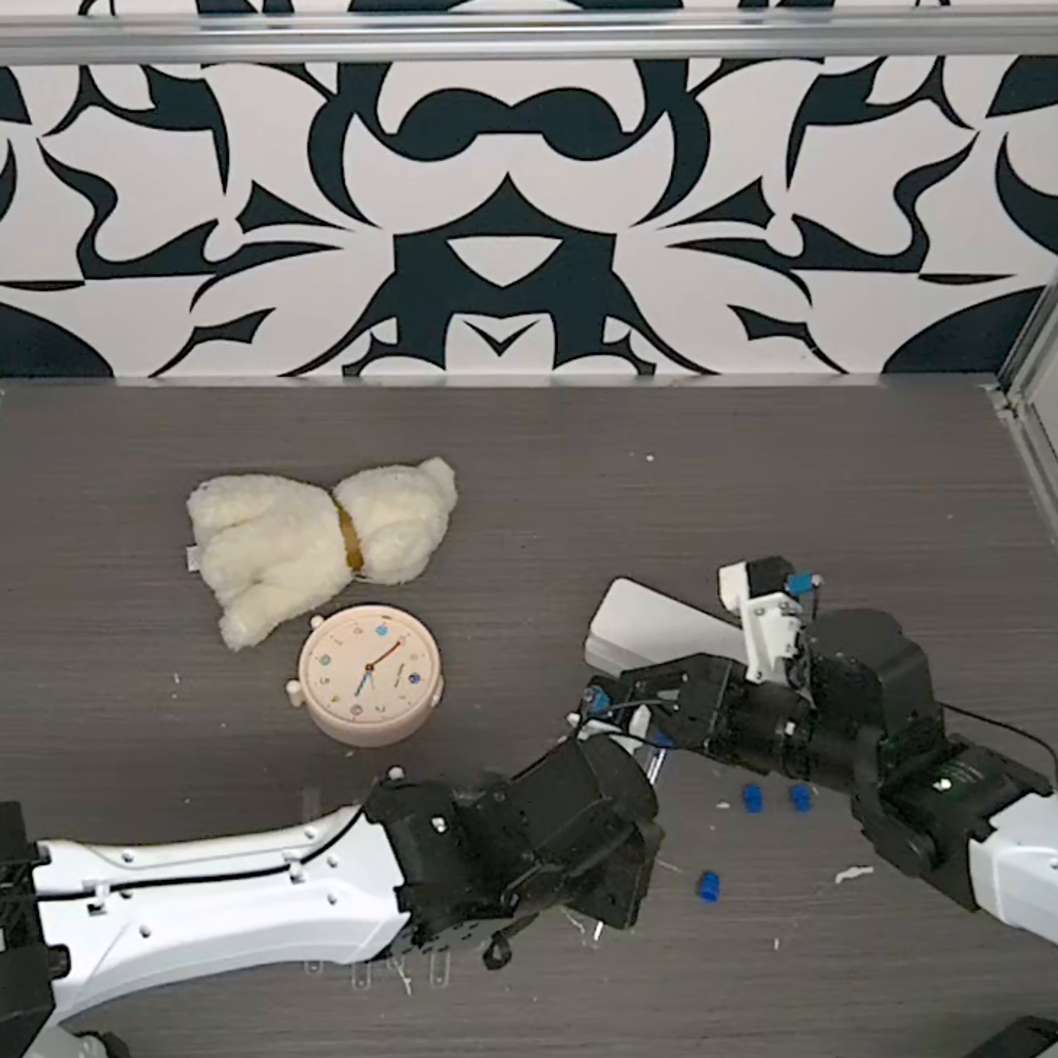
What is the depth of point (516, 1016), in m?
0.82
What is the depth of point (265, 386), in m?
1.24
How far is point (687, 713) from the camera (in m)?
0.74
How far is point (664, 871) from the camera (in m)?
0.89
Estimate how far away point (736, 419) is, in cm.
122.3
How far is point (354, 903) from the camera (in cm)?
53.0
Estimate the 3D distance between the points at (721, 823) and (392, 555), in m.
0.36
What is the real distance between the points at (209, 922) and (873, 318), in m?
1.01
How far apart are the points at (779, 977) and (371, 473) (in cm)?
54.7
